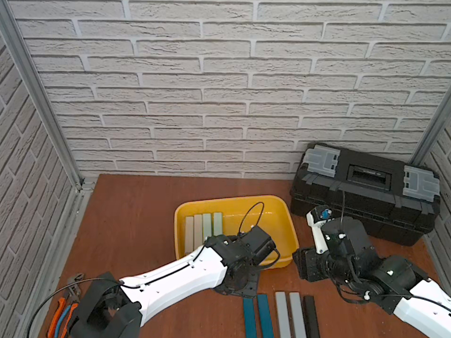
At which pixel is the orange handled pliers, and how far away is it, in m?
(62, 302), 0.921 m
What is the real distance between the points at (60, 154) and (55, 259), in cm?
34.7
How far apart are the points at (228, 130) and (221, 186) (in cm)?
20.8
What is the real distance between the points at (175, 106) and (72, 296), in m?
0.624
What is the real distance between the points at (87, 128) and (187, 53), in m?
0.423
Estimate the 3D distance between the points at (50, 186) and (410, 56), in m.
1.123
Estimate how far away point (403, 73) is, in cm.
95.5
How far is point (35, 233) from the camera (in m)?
1.007
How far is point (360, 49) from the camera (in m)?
0.907
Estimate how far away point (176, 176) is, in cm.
124.5
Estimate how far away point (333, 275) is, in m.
0.630
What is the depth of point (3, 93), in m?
0.851
